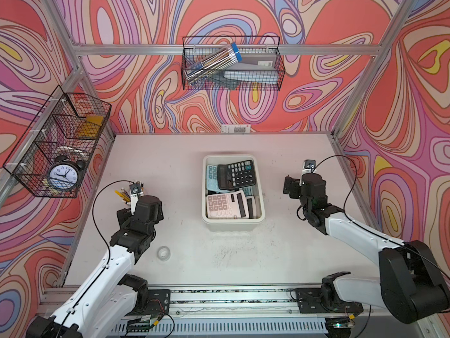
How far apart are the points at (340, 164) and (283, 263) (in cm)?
57.3
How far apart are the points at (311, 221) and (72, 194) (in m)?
0.693
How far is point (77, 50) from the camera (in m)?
0.896
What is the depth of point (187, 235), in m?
0.903
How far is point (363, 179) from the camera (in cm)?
105.2
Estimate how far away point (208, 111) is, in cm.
116.3
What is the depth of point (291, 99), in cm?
112.2
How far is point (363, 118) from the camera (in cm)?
105.1
